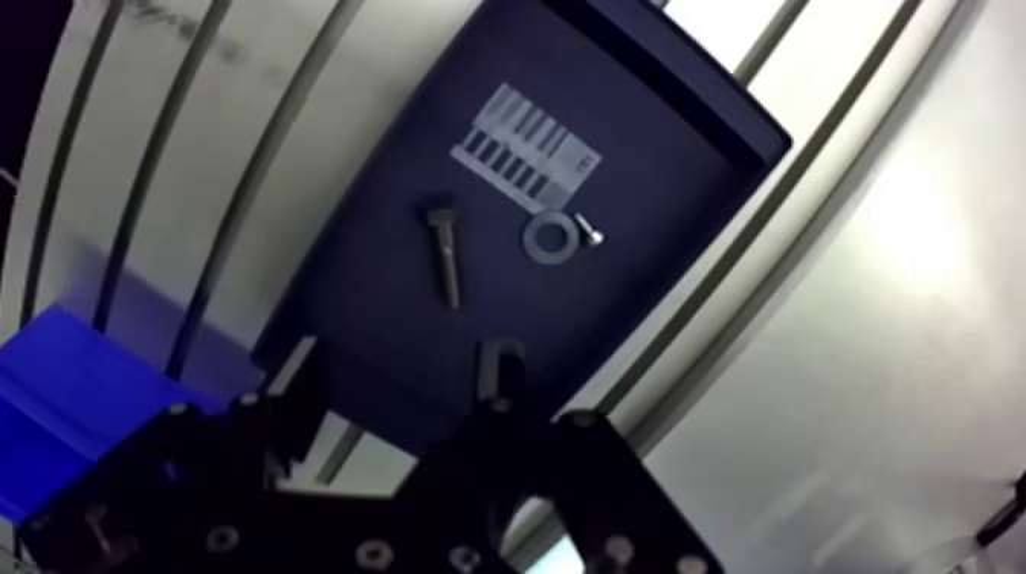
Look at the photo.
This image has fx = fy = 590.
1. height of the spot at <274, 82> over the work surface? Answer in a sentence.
Measured up from the work surface, the spot at <274, 82> is at 0.000 m.
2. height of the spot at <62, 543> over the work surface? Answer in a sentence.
The spot at <62, 543> is 0.176 m above the work surface.
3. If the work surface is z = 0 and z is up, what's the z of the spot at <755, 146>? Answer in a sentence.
The spot at <755, 146> is 0.022 m above the work surface.
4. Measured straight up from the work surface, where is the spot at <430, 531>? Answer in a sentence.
Relative to the work surface, the height of the spot at <430, 531> is 0.169 m.
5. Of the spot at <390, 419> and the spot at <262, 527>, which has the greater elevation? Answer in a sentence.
The one that's higher is the spot at <262, 527>.
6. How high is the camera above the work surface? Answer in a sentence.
The camera is 0.233 m above the work surface.
